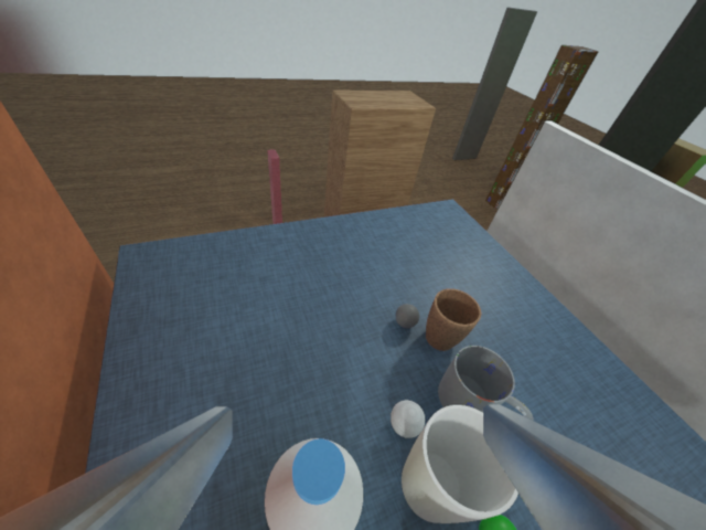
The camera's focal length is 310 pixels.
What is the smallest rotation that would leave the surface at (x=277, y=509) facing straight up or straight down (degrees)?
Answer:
64°
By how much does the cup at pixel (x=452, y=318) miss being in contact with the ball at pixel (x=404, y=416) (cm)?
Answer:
10 centimeters
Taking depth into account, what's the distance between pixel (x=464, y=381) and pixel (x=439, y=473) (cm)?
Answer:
13 centimeters
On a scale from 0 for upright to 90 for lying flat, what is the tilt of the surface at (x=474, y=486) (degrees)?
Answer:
5°
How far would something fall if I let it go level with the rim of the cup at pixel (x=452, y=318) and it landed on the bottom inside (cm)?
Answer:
8 centimeters
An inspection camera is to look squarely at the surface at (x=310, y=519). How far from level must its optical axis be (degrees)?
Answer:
26°
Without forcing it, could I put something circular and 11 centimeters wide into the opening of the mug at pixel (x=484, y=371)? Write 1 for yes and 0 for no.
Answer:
0
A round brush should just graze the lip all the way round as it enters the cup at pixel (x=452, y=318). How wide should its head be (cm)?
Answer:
6 centimeters
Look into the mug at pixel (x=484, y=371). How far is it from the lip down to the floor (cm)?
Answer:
7 centimeters
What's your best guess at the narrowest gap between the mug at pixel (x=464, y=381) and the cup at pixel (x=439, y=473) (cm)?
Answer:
4 centimeters
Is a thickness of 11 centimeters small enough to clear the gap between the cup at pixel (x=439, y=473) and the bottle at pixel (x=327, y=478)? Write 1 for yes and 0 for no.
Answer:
0
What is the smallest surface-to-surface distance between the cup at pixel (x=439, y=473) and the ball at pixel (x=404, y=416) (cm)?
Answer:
1 centimeter
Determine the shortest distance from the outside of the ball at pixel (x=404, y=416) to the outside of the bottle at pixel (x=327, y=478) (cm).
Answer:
10 centimeters
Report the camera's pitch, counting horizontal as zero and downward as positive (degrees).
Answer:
44°
